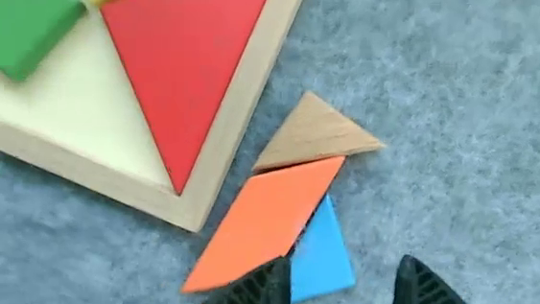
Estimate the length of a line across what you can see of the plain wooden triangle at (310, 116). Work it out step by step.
Real span ≈ 2.3 cm
Edge pixels: (306, 92), (318, 159)
Span in the image = √((318 - 306)² + (159 - 92)²) = 68 px
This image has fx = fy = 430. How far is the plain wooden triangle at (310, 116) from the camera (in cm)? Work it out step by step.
Distance from the camera = focal length · real span / span in the image = 430 · 2.3 / 68 = 14.5 cm
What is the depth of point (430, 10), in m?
0.155
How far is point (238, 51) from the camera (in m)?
0.146
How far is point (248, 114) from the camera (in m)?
0.150
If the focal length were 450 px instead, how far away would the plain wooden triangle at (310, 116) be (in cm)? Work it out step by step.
Distance from the camera = focal length · real span / span in the image = 450 · 2.3 / 68 = 15.2 cm
